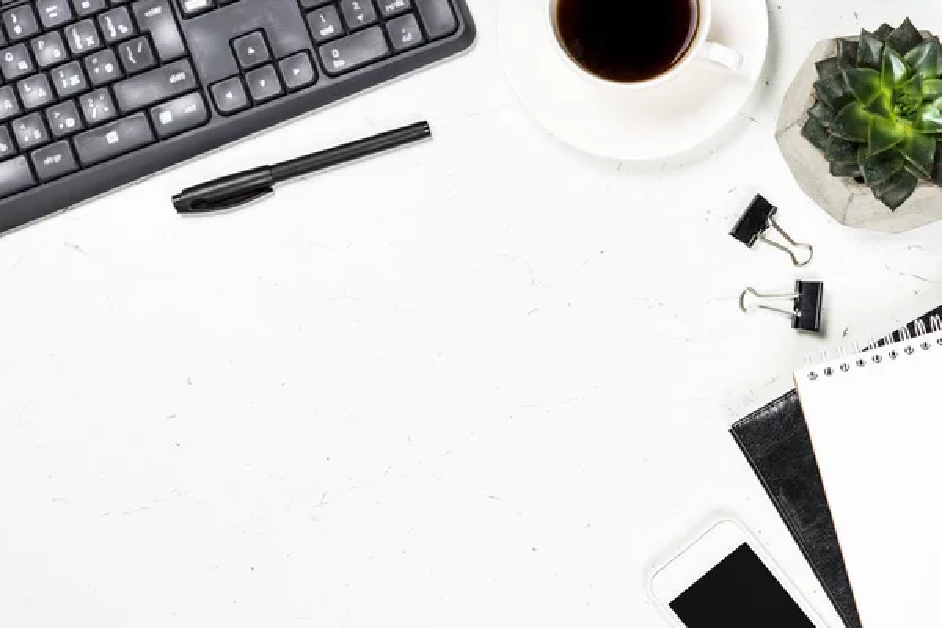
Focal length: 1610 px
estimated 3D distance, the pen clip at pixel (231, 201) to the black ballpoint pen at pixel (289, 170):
3.6 cm.
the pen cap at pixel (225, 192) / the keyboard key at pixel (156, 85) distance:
6.7 cm.
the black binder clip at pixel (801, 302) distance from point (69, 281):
39.5 cm.
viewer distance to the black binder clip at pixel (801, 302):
85.4 cm.
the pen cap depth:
86.0 cm.
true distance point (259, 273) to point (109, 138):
10.7 cm.
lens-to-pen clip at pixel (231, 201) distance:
86.6 cm.
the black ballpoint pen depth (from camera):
86.0 cm.
